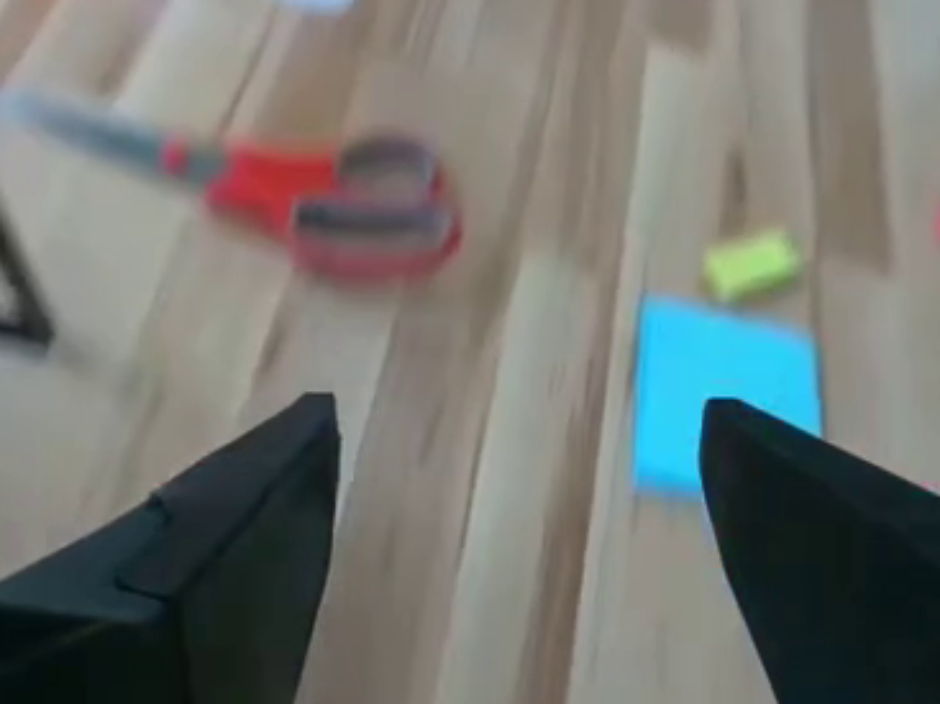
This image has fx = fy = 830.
How long is a straight line from the fingertips to the tiny yellow block?
A) 0.29 meters
B) 0.09 meters
C) 0.16 meters
Answer: A
left or right of the jaws: the red-handled scissors
A) right
B) left
Answer: B
Along the approach direction, how far is the red-handled scissors past the fingertips?
A) 0.02 meters
B) 0.10 meters
C) 0.05 meters
D) 0.23 meters
Answer: D
